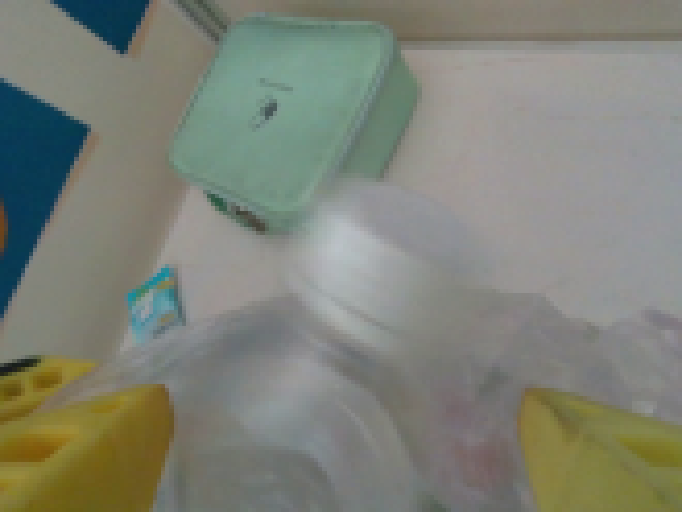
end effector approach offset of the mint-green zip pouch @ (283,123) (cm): 39
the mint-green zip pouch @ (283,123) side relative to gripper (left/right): left
